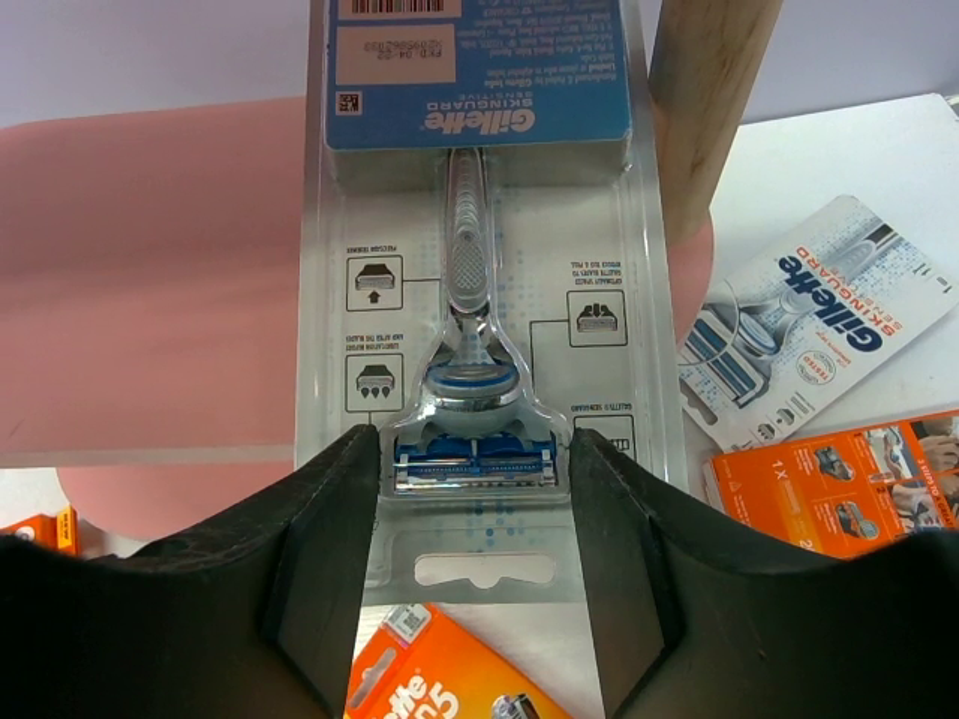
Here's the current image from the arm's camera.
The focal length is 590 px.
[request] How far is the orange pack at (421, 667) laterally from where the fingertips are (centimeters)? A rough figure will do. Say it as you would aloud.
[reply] Left: three centimetres.
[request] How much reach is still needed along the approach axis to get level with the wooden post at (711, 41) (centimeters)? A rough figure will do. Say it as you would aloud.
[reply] Eight centimetres.
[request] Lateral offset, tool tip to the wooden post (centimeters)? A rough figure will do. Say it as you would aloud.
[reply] Right: six centimetres.
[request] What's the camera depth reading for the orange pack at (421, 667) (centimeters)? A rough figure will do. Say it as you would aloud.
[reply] Thirty-one centimetres.
